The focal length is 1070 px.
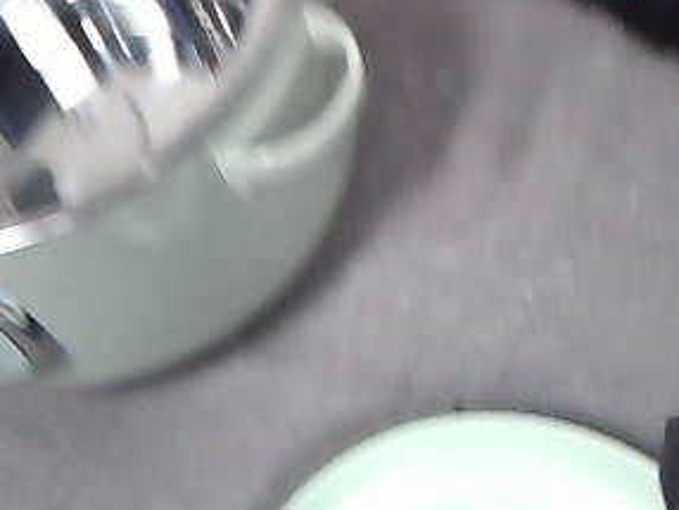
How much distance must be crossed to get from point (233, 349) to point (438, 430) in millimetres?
108

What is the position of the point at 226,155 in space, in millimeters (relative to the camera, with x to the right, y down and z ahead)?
(-41, -36, 386)

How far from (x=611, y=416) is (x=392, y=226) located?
0.13m

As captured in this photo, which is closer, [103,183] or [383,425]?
[103,183]

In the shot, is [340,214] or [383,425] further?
[340,214]

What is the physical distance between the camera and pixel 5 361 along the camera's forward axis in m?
0.42

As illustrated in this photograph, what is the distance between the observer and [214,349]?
1.586 ft

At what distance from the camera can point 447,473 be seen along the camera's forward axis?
421 millimetres

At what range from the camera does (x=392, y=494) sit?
422 millimetres

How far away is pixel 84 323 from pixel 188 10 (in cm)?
17.8

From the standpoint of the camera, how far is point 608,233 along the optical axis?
473mm

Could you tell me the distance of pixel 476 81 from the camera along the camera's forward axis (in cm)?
52.8

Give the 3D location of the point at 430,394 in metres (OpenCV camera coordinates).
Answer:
(0.038, 0.058, 0.453)

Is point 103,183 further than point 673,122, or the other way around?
point 673,122

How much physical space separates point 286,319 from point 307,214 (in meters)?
0.06

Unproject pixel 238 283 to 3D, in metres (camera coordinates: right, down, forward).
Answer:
(-0.041, 0.012, 0.434)

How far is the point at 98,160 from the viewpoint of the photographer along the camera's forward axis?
535 mm

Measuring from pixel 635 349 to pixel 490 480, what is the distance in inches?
3.24

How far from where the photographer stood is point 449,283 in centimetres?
47.7

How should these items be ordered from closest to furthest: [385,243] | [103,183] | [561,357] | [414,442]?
[103,183] → [414,442] → [561,357] → [385,243]

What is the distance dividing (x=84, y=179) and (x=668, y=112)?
0.28m

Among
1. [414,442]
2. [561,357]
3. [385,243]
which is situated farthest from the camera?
[385,243]

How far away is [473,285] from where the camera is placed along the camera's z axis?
1.554 feet
